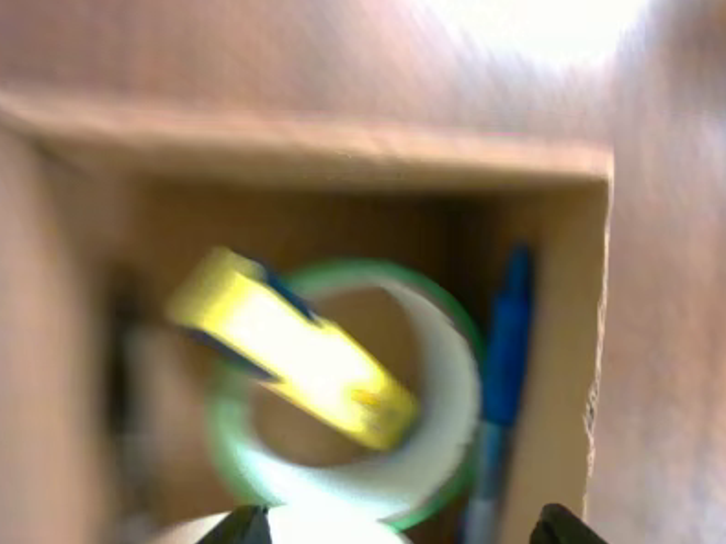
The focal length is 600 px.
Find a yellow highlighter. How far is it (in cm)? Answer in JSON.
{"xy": [232, 304], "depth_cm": 15.2}
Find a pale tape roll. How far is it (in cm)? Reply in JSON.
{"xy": [392, 487], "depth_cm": 21.2}
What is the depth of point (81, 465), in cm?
20.8
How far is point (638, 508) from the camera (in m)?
0.296
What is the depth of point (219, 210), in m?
0.212
